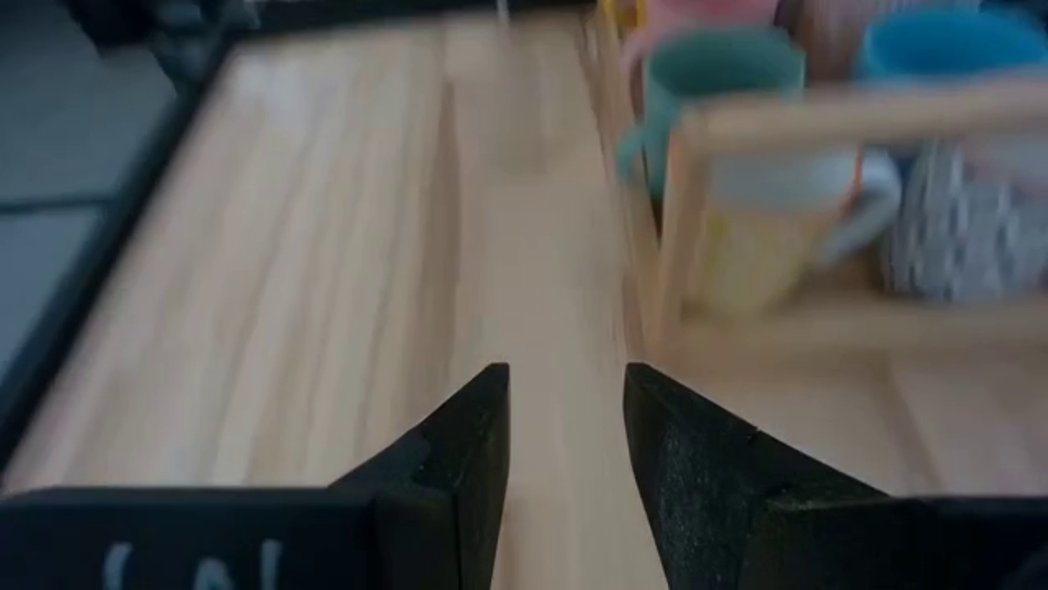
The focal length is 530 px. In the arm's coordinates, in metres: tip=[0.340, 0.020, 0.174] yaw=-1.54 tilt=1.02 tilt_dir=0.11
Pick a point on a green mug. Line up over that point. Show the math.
Green mug: at (714, 63)
Going straight down, the gripper lands at: (602, 576)
Gap right in the image ≈ 0.100 m
Gap up in the image ≈ 0.283 m
Image right, in the arm's axes = (cos(yaw), sin(yaw)) = (cos(-1.54), sin(-1.54)) = (0.031, -1.000)
Image up, in the arm's axes = (-sin(yaw), cos(yaw)) = (1.000, 0.031)
Move = gap right × image right + gap up × image up = 0.100 × (0.031, -1.000) + 0.283 × (1.000, 0.031) = (0.286, -0.091) m
Goal = tip + move = (0.340, 0.020) + (0.286, -0.091) = (0.626, -0.071) m
Length of the move = √(0.286² + (-0.091)²) = 0.300 m
Lined up before the move (within 0.02 m)? 0.300 ≥ 0.02, so no
